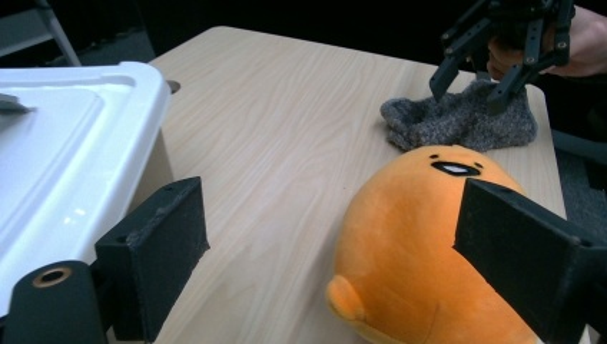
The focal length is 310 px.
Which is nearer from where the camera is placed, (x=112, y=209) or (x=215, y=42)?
(x=112, y=209)

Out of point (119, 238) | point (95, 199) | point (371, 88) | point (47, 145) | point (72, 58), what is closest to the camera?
point (119, 238)

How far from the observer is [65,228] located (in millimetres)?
123

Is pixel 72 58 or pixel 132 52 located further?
pixel 132 52

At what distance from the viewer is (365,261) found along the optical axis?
0.176m

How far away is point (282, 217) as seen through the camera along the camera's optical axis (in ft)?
0.959

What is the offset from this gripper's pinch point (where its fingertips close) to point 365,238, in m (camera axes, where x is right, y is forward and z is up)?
(0.027, 0.071, -0.032)

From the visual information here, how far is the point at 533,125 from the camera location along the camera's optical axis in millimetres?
353

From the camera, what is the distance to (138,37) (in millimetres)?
2284

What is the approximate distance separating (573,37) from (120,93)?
0.388 metres

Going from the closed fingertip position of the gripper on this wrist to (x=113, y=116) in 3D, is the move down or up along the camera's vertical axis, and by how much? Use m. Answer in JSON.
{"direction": "up", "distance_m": 0.041}

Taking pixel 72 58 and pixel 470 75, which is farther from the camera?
pixel 72 58

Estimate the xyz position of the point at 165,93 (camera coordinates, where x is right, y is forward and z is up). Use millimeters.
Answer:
(-92, 206, 52)

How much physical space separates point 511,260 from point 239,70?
1.586 feet

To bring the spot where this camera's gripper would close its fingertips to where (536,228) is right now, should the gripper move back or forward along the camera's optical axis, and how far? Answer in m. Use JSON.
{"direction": "back", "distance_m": 0.042}

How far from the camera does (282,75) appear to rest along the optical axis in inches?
19.20

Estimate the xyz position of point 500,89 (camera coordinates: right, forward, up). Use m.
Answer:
(0.160, 0.251, 0.067)

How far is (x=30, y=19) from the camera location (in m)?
1.612

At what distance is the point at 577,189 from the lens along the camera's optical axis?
1.209 metres

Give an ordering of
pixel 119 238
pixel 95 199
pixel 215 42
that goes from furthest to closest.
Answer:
1. pixel 215 42
2. pixel 95 199
3. pixel 119 238

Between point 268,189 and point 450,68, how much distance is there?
21.5cm

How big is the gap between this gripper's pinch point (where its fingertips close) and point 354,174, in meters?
0.225

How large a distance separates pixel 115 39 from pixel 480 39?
2.649 meters

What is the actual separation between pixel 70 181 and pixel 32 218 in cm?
2.2

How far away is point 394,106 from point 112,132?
291 millimetres

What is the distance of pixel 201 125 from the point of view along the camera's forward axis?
394 millimetres

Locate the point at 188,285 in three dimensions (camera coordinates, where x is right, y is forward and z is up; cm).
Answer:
(-9.1, 24.5, -9.0)
